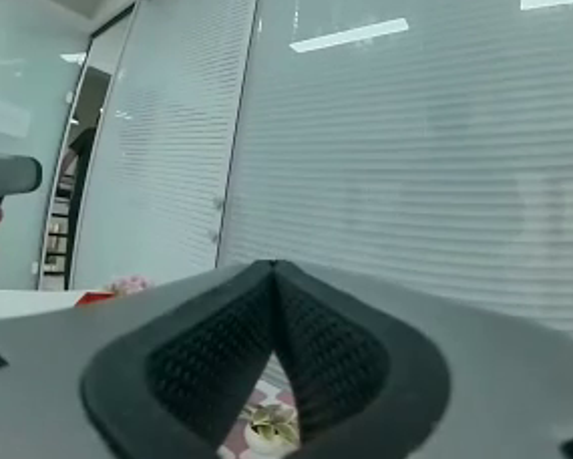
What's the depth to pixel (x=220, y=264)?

Approx. 0.927 meters

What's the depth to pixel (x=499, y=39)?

Approx. 0.466 meters

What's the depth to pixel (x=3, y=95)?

Approx. 1.515 meters

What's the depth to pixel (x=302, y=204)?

Approx. 0.763 meters

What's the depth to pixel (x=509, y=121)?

Approx. 0.485 meters

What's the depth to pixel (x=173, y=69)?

Approx. 1.115 meters

